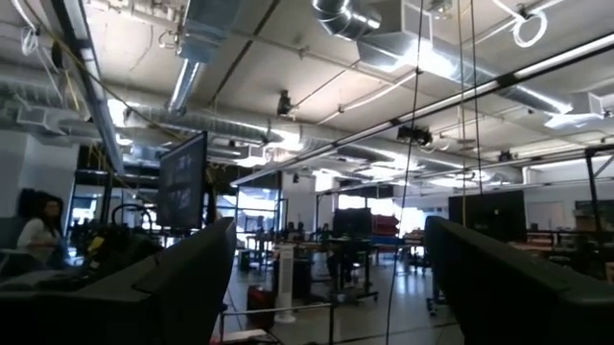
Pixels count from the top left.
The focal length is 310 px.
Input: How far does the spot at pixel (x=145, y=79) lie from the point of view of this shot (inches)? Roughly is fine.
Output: 149
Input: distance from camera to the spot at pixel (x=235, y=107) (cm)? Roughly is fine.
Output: 448
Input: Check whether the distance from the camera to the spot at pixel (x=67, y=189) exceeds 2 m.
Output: Yes
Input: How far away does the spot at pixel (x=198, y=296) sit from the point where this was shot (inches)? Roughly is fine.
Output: 3
